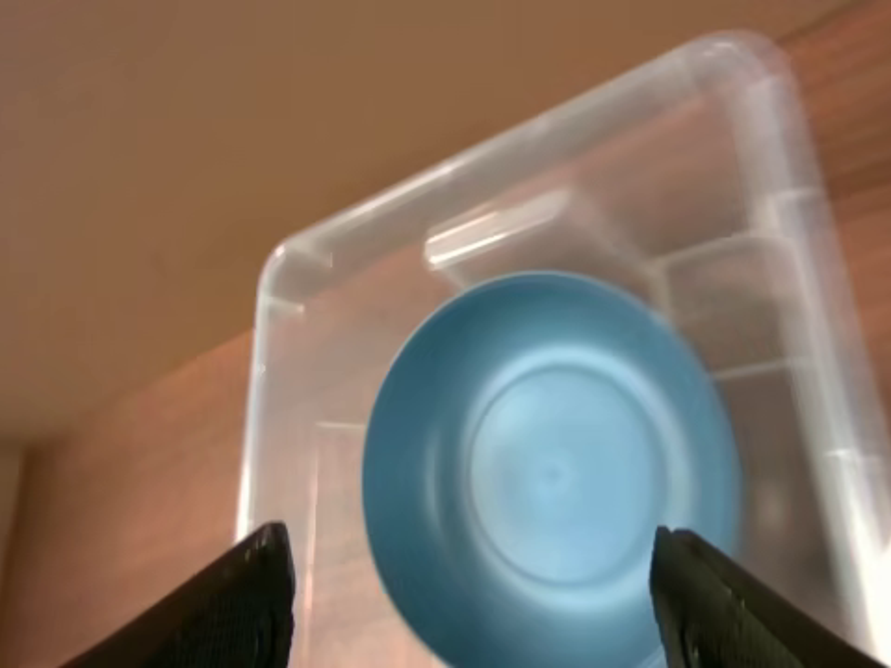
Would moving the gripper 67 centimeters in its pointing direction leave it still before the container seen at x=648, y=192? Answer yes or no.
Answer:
no
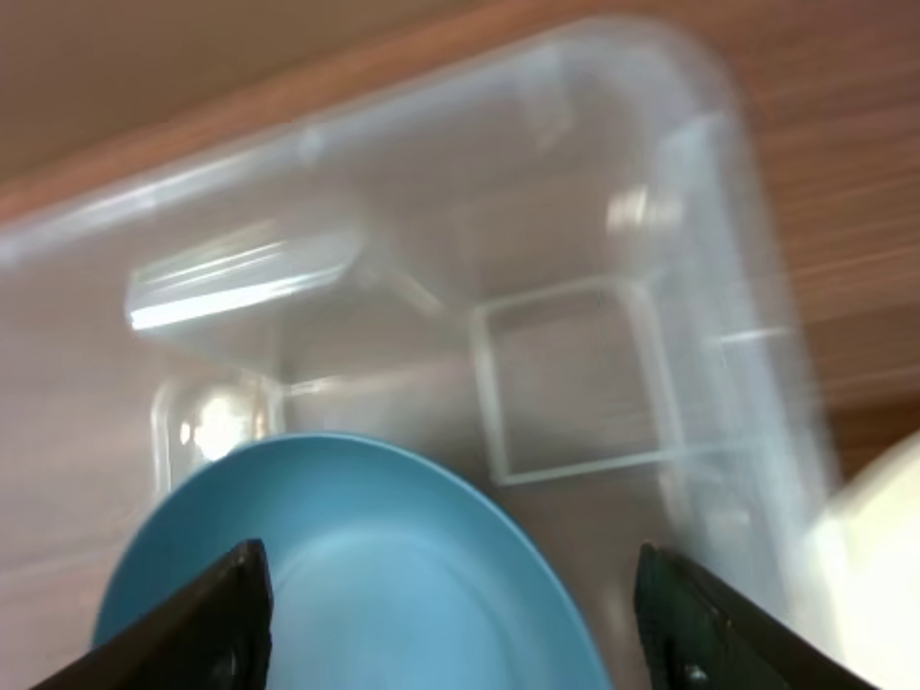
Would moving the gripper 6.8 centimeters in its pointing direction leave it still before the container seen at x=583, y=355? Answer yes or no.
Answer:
yes
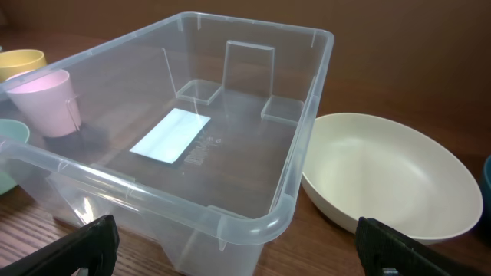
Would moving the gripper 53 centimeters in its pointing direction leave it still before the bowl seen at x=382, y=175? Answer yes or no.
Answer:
no
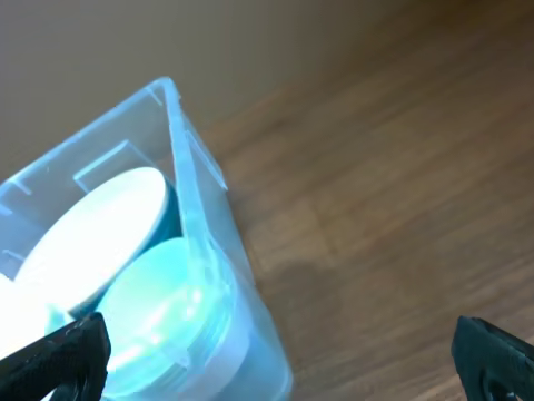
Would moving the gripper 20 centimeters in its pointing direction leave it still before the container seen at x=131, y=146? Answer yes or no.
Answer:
yes
